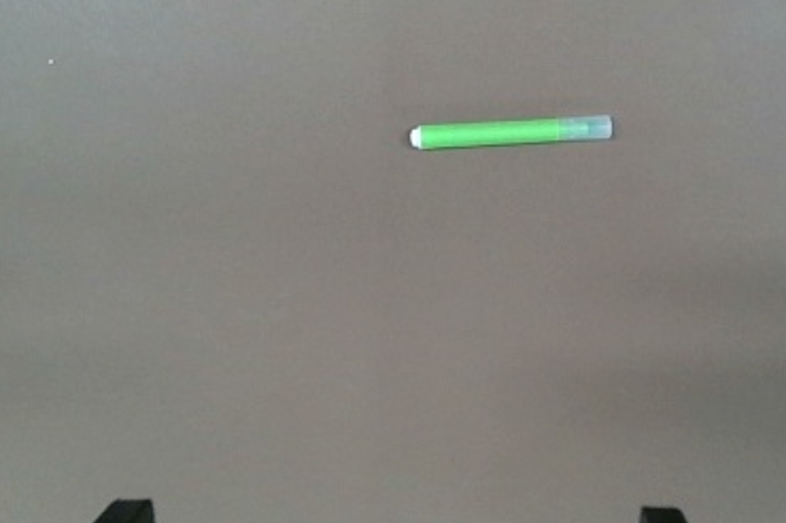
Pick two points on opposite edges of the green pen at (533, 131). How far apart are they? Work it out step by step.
Physical span ~ 13.5 cm
Opposite edges: (410, 138), (612, 127)
Apparent span = sqrt((612 - 410)**2 + (138 - 127)**2) = 202 px
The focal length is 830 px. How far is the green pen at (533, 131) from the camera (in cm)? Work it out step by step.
Distance from the camera = focal length * physical span / apparent span = 830 * 13.5 / 202 = 55.5 cm
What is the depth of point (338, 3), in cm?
53.8
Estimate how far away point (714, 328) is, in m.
0.58
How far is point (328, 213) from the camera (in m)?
0.56
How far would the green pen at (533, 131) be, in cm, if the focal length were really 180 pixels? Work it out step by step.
Distance from the camera = focal length * physical span / apparent span = 180 * 13.5 / 202 = 12.0 cm
